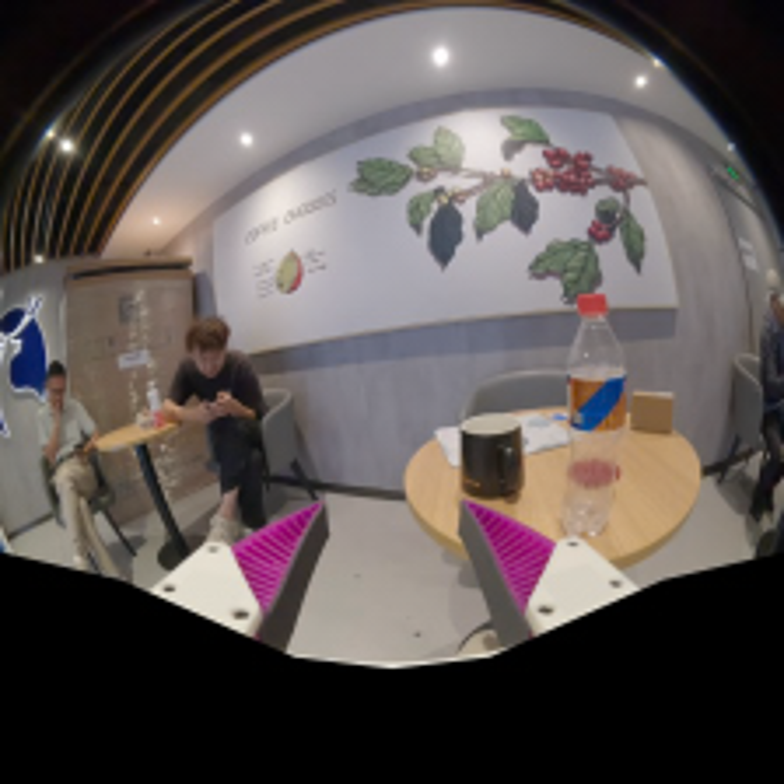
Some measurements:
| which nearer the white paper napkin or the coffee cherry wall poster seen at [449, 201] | The white paper napkin. |
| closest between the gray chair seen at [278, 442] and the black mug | The black mug. |
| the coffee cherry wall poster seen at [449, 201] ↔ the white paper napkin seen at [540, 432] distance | 1.254 m. |
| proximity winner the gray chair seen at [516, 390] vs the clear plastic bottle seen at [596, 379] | The clear plastic bottle. |
